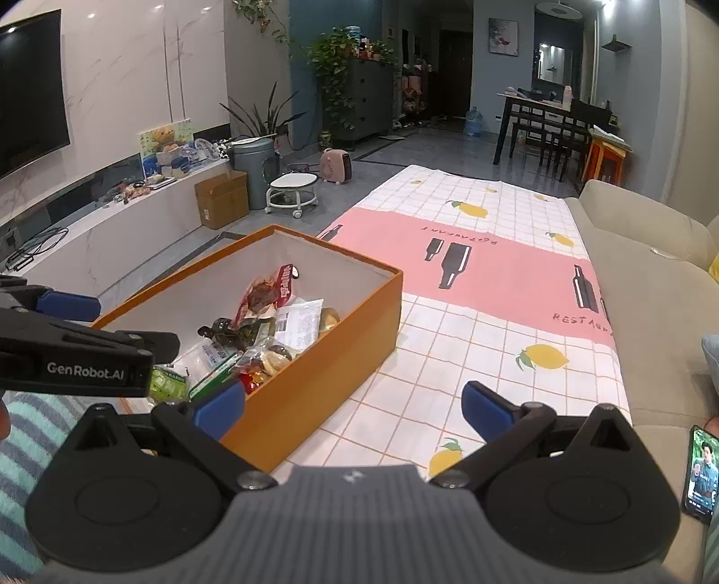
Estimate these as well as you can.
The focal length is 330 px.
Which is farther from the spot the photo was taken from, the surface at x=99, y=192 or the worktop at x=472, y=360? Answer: the surface at x=99, y=192
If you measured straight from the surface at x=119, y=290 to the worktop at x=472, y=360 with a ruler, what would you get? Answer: 146 cm
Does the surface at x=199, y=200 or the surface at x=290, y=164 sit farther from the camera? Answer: the surface at x=290, y=164
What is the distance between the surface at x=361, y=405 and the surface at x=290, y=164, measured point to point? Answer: 261 cm
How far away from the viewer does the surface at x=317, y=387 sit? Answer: 29 cm
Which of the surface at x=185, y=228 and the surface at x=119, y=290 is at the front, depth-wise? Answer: the surface at x=119, y=290
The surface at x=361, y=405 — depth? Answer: 36 cm
